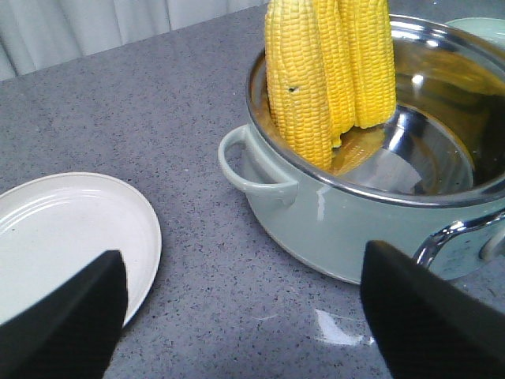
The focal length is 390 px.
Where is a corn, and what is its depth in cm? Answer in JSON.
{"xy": [293, 54], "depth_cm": 29.6}
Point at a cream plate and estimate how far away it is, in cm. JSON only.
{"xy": [61, 219], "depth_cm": 39.7}
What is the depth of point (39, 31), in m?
0.549
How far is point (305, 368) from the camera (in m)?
0.307
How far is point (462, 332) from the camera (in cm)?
7.1
